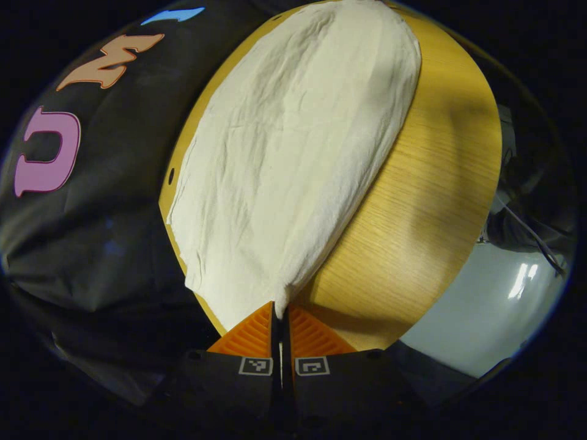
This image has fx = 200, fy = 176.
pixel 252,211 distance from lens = 17 cm
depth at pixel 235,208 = 18 cm
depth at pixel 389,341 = 9 cm
